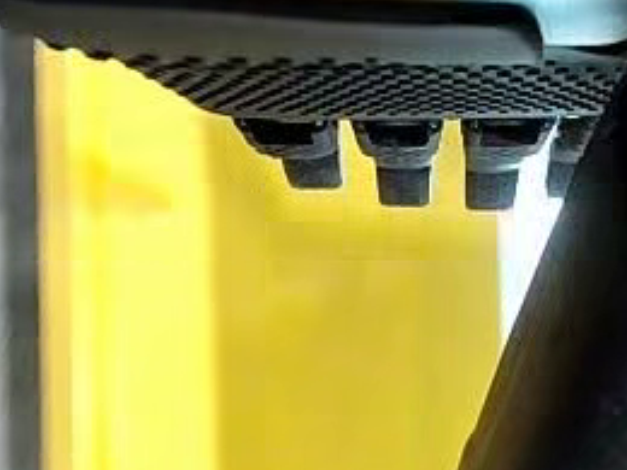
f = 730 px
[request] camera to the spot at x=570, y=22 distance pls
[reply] 5.5 centimeters.
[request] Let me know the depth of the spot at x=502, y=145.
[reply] Somewhere near 14.1 centimeters.
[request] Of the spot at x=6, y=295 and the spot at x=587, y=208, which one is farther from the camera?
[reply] The spot at x=6, y=295, it's more distant.
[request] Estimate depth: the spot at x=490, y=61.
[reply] 6.5 centimeters or so.
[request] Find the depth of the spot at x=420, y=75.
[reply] Approximately 8.1 centimeters.
